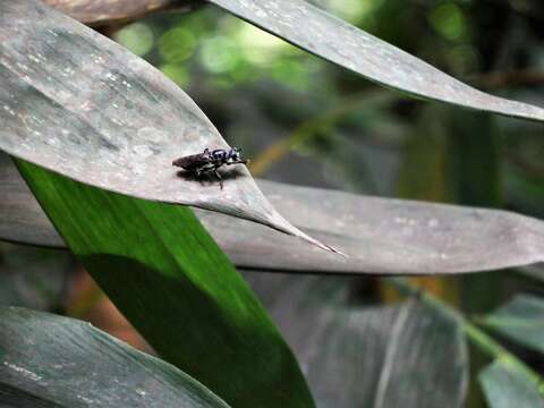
> Sanity check: how long is the robber fly at x=210, y=161 really (cm)?
approximately 1.5 centimeters
> From this vantage point, how far off is the robber fly at x=210, y=161 (cm)?
approximately 26.7 centimeters
